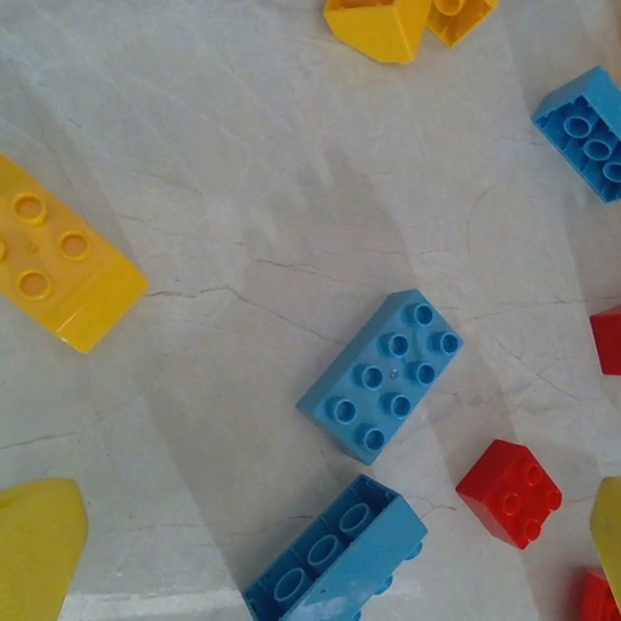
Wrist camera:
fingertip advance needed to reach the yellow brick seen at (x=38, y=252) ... 7.4 cm
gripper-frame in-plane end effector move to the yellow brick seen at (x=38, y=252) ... Left 8.8 cm; up 2.3 cm
